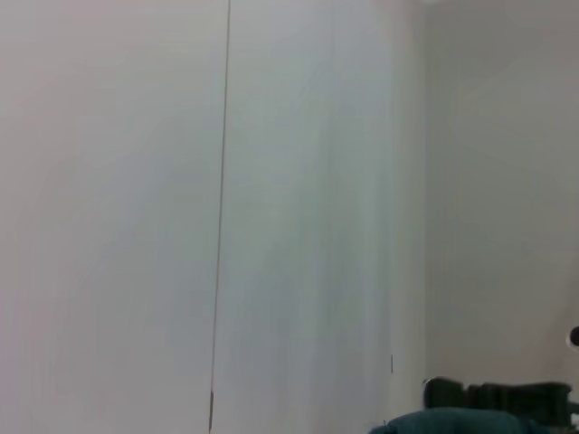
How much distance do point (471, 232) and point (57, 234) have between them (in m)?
1.432

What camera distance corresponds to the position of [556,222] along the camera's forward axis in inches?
62.84

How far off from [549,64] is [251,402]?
4.761ft

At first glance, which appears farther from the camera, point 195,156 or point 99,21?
point 195,156

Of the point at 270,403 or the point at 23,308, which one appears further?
the point at 270,403

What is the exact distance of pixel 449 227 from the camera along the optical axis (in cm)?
171.7

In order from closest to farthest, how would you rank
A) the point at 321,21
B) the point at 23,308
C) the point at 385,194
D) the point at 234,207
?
the point at 23,308 → the point at 234,207 → the point at 321,21 → the point at 385,194

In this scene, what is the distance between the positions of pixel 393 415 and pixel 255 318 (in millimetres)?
712

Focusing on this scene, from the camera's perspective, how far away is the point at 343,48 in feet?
3.672

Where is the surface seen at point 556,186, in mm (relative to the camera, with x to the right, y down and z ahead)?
(791, -96, 1613)

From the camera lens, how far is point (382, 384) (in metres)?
1.261

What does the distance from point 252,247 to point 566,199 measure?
3.917 ft

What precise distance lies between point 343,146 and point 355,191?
4.13 inches

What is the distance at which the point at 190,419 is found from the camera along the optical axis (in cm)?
63.1

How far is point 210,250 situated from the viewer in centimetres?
67.7

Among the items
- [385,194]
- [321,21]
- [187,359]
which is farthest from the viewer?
[385,194]

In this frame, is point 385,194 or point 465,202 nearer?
point 385,194

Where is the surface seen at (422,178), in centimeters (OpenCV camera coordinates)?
(43.4, -12.8, 172.3)

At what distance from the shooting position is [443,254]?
1709 millimetres

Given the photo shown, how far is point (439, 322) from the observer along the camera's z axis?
167.7cm

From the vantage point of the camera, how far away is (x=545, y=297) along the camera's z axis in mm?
1575

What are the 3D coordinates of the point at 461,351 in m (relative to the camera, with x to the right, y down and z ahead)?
(0.524, 0.389, 1.637)

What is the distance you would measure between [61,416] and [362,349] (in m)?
0.770
